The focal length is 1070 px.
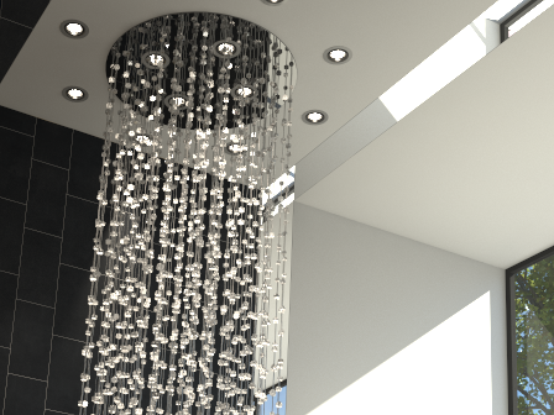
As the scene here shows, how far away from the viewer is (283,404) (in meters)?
8.28

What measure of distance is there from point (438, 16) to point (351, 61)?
25.8 inches

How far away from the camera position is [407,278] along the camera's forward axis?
951 centimetres

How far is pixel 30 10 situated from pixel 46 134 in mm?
1233

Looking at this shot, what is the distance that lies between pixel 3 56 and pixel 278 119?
2010mm

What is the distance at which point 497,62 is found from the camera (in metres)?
7.55

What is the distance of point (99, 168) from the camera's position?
8.24 m

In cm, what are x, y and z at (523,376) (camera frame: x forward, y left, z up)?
(956, -216, -148)

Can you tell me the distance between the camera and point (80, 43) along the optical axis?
7384 mm

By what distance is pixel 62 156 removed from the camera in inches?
319

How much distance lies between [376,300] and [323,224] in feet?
2.58

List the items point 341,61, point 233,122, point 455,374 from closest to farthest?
point 341,61
point 233,122
point 455,374

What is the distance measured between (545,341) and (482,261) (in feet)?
3.24

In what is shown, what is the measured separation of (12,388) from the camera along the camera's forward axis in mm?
7116

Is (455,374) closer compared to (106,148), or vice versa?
(106,148)

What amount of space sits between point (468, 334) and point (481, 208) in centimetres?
116

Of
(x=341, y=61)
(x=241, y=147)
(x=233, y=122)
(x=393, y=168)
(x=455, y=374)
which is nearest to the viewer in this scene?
(x=241, y=147)

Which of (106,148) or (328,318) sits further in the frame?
(328,318)

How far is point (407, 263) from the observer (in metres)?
9.57

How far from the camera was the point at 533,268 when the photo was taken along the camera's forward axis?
992cm

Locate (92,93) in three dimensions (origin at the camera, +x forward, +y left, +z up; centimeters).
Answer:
(787, 132, 80)

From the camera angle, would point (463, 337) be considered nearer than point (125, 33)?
No

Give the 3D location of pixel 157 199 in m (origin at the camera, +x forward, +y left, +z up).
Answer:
(8.42, 0.92, 0.06)
